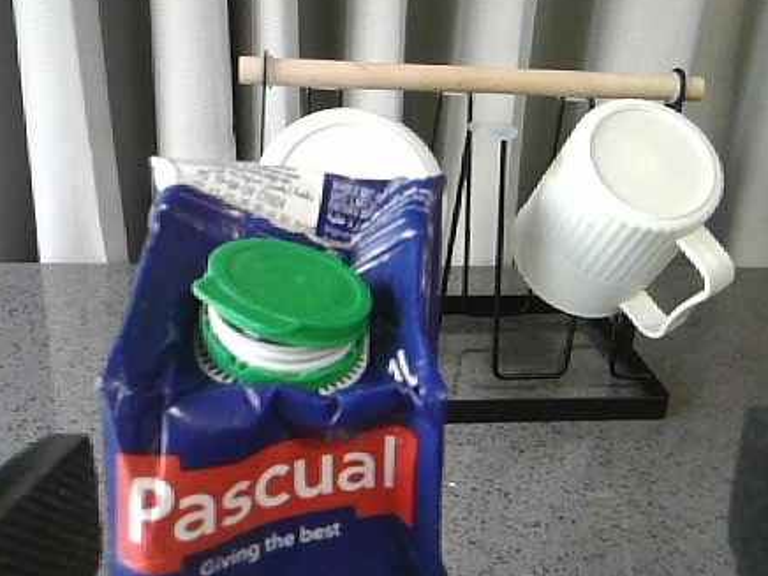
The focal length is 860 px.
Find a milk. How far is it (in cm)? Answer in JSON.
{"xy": [284, 564], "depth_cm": 15.5}
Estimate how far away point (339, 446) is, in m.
0.15
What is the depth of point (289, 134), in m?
0.38
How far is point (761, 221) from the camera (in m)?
0.69
